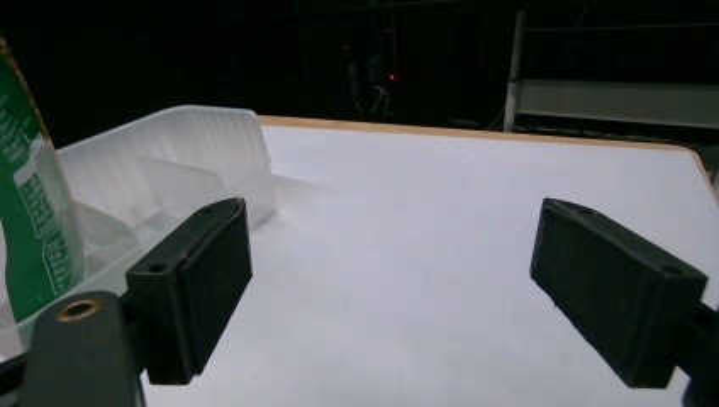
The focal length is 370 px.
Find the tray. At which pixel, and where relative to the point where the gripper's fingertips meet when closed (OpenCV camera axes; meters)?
[178, 182], offset (-0.171, -0.025, 0.219)

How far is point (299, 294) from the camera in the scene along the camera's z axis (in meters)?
0.258

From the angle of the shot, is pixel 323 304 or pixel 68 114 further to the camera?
pixel 68 114

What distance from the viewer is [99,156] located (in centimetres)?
33.1

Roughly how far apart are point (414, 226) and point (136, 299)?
259 mm

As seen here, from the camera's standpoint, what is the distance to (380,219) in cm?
32.2

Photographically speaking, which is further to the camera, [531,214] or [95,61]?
[95,61]

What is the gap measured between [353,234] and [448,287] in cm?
9.4

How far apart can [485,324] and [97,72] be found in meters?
1.330

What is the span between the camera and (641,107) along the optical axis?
1.345m

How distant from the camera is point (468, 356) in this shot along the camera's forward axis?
202 mm

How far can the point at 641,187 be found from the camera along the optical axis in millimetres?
315

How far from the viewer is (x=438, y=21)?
1548mm

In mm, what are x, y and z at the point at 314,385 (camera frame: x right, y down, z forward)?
(-24, 99, 199)

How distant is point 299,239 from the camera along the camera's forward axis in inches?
12.26

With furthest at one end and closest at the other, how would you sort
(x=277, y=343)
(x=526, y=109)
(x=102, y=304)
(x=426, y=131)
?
1. (x=526, y=109)
2. (x=426, y=131)
3. (x=277, y=343)
4. (x=102, y=304)

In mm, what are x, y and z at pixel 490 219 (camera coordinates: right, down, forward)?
(108, 14, 302)

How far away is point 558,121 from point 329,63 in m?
1.003
